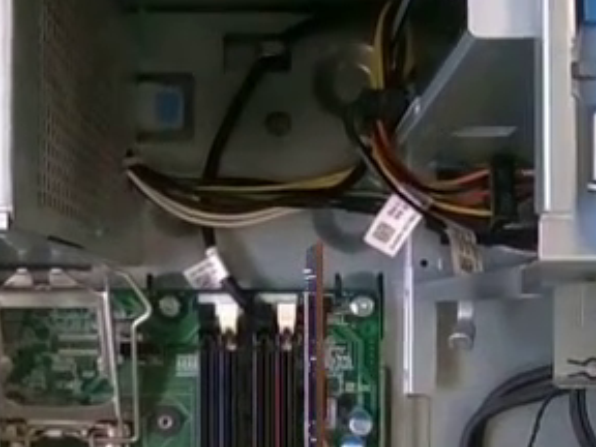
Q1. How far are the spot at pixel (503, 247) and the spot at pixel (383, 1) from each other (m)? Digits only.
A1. 0.098

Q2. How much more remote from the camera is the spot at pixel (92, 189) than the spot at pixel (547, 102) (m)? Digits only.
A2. 0.077

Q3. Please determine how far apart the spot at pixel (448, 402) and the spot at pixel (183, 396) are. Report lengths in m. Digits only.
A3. 0.103

